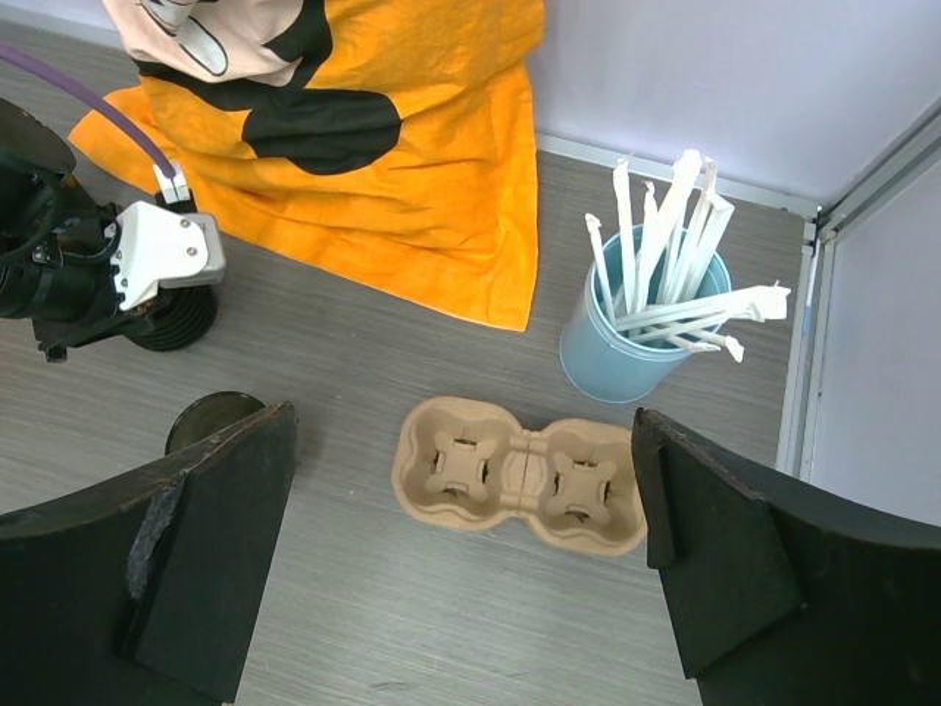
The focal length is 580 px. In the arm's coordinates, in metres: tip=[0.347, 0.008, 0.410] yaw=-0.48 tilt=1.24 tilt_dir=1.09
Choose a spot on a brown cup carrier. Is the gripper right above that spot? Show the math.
Brown cup carrier: at (468, 471)
Where the gripper would land: (465, 522)
Error right in the picture ≈ 0.002 m
Error up in the picture ≈ 0.047 m
Picture right, in the arm's axes = (cos(yaw), sin(yaw)) = (cos(-0.48), sin(-0.48)) = (0.887, -0.462)
Picture up, in the arm's axes = (-sin(yaw), cos(yaw)) = (0.462, 0.887)
Move = error right * picture right + error up * picture up = 0.002 * (0.887, -0.462) + 0.047 * (0.462, 0.887) = (0.023, 0.041) m
New position = tip + move = (0.347, 0.008) + (0.023, 0.041) = (0.370, 0.049) m
Length of the move = sqrt(0.023^2 + 0.041^2) = 0.047 m
Lined up (within 0.02 m)? 0.047 >= 0.02, so no
